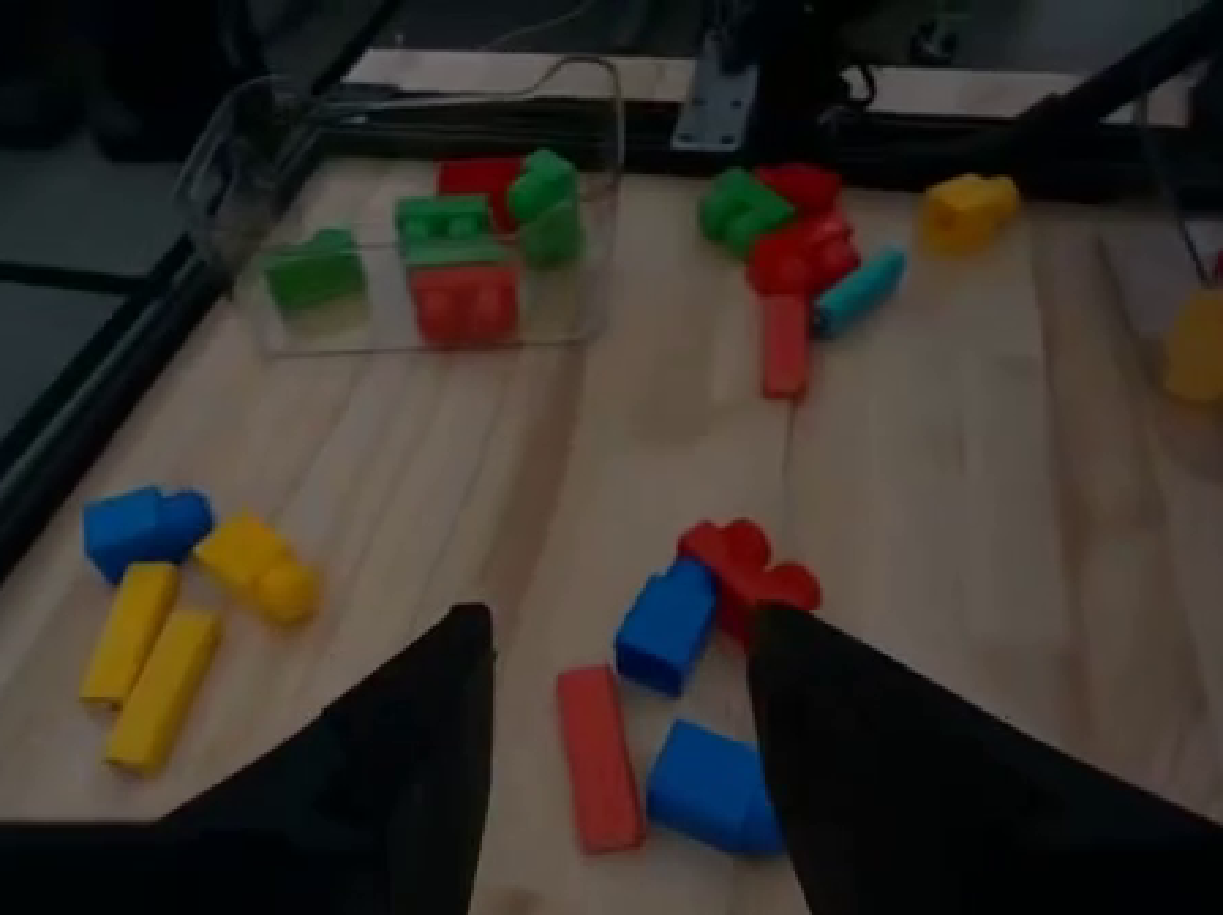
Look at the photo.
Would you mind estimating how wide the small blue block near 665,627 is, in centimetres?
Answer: 3.3 cm.
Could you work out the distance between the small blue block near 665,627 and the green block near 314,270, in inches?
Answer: 12.1 in.
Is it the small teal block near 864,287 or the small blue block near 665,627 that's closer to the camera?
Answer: The small blue block.
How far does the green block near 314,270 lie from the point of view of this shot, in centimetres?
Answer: 52.5 cm.
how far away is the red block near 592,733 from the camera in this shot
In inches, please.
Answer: 14.4 in.
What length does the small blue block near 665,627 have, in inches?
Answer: 2.3 in.
